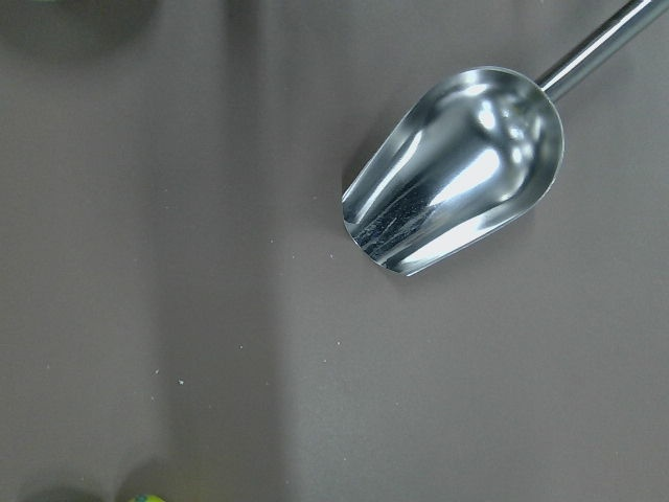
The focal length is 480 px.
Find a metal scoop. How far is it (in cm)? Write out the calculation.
Location: (455, 166)
Opposite edges: (458, 73), (558, 165)
Size in the image = sqrt((558 - 458)^2 + (165 - 73)^2) = 136 px
True size: about 8.4 cm
Distance from the camera = focal length * true size / size in the image = 480 * 8.4 / 136 = 29.6 cm
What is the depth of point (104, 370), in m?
0.353
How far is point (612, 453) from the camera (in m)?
0.352
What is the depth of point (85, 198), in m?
0.343
